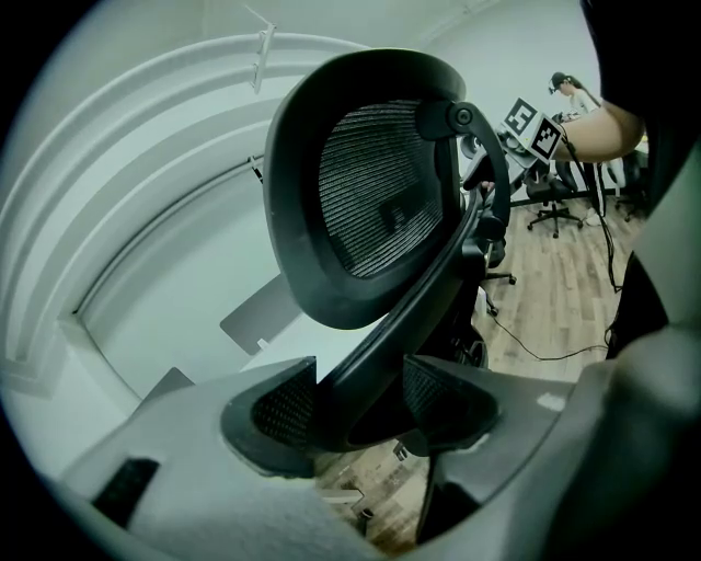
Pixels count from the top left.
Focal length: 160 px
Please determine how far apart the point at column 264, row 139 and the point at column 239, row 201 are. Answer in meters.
0.434 m
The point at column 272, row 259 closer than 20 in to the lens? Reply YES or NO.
NO
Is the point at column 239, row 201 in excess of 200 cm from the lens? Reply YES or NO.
NO
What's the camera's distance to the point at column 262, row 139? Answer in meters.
0.783 m
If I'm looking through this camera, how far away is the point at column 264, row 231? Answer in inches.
38.8 in
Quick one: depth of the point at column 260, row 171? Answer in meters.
0.938 m
